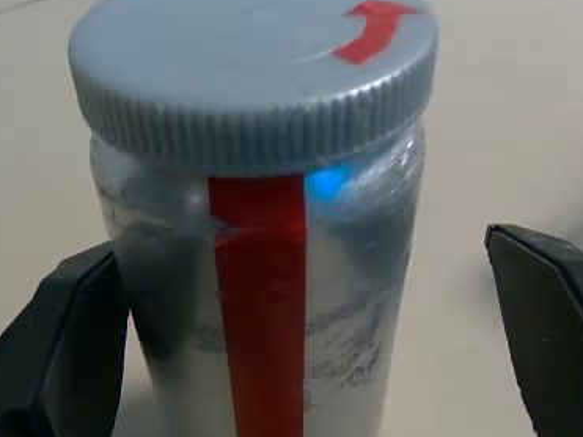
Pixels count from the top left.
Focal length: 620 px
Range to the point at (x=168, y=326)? 0.091 meters.
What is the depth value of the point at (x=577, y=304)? 0.090 meters.
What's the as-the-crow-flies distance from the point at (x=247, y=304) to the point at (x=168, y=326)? 0.016 meters.
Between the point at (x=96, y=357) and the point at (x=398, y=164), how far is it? 0.055 meters.
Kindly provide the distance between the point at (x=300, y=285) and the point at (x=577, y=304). 0.041 meters.
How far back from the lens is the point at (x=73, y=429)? 0.083 meters.
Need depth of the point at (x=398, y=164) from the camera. 0.081 meters.
